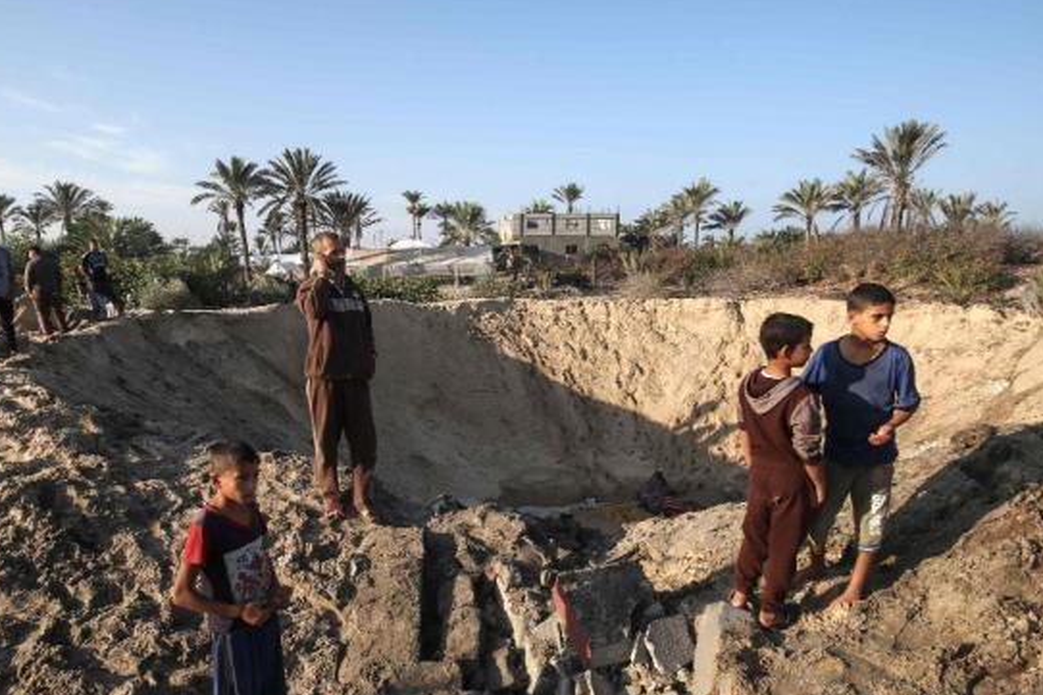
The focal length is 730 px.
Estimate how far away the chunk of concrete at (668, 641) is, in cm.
371.3
